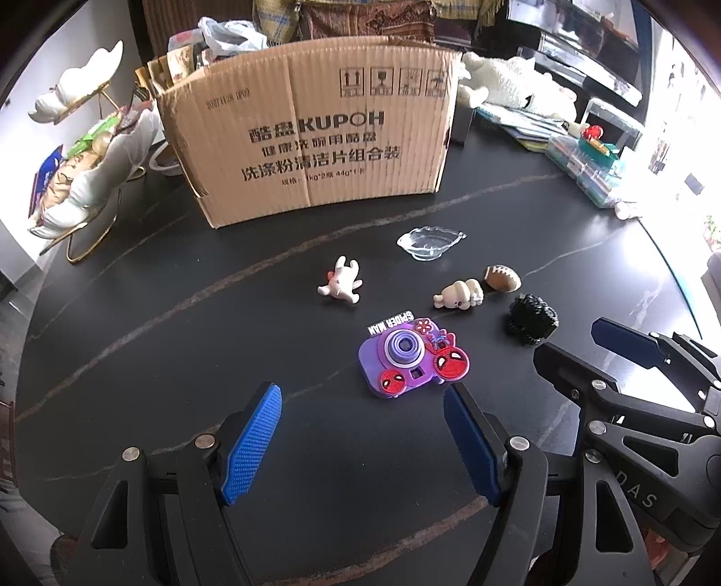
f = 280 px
The spot at (473,519) lies at roughly 131 millimetres from the camera.
The spot at (236,109) lies at roughly 146 millimetres from the camera.
The spot at (545,143) lies at roughly 335 millimetres from the camera.
The spot at (442,350) lies at roughly 168 millimetres from the camera.
The spot at (353,299) lies at roughly 197 millimetres from the camera.
The spot at (291,448) lies at roughly 158 millimetres from the camera.
